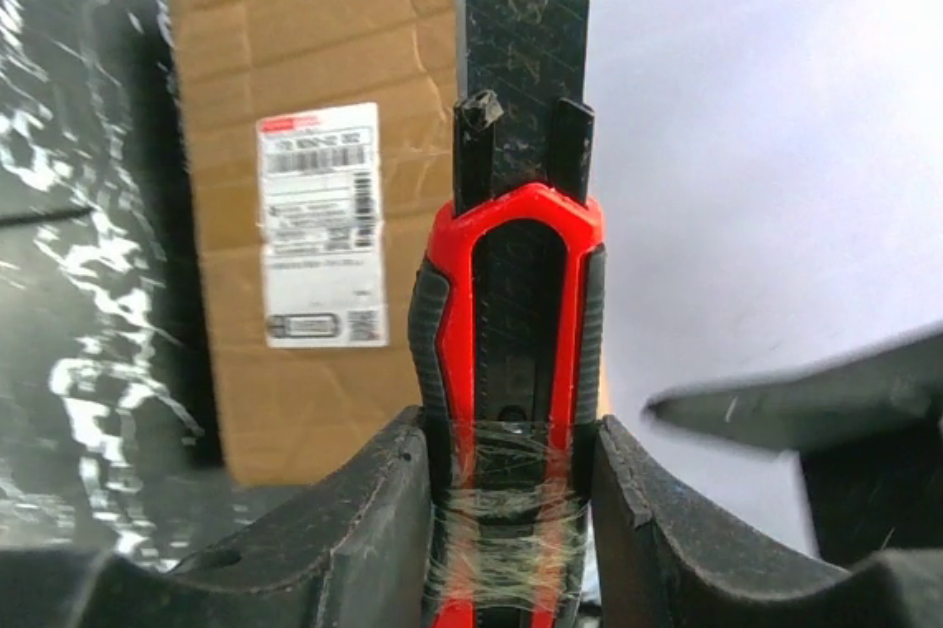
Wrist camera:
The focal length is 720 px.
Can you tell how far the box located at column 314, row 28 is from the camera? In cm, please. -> 37.9 cm or so.
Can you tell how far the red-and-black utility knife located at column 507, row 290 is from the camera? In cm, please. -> 11.9 cm or so.
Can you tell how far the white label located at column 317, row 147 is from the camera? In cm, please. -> 38.0 cm or so.
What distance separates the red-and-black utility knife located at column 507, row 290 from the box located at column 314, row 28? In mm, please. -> They're about 324 mm apart.
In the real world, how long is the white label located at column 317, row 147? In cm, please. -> I'd put the white label located at column 317, row 147 at 12.5 cm.
